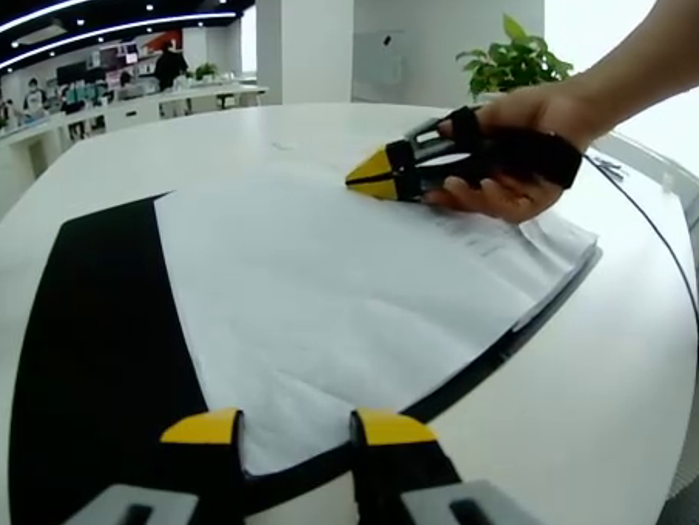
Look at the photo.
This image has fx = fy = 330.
**Question:** I need to know: is the spot at (295, 42) nearer the camera than the spot at (499, 355) is? Write 1 for yes and 0 for no.
**Answer:** 0

**Question:** Depth estimate for the spot at (138, 184), please. Report lengths in inches. A rough figure will do. Leave out the unit.
**Answer:** 13

**Question:** How far would I have to move to get from the spot at (499, 355) to the spot at (349, 311) in a straight line (inches)? A rough figure will do. Leave out the unit.
**Answer:** 3

**Question:** Which one is less deep in the scene, the spot at (369, 409) or the spot at (542, 402)?
**Answer:** spot at (369, 409)

**Question:** Estimate how far from the lens the blank page at (324, 297) is. Report lengths in inches. A rough figure will do. Leave out the unit.
**Answer:** 7

